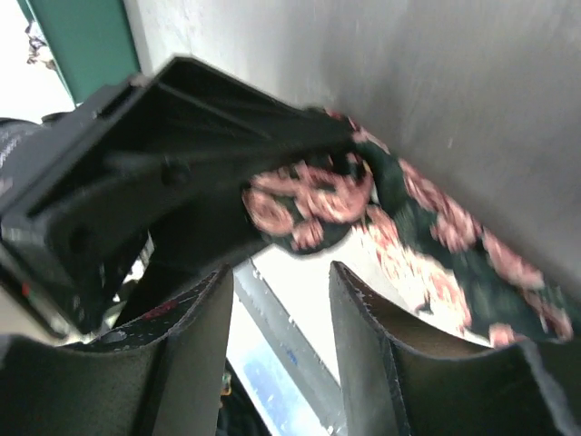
how far r the fingers from the floral fabric at (x=450, y=270)
Answer in a sentence. I'd put it at 6.6 centimeters.
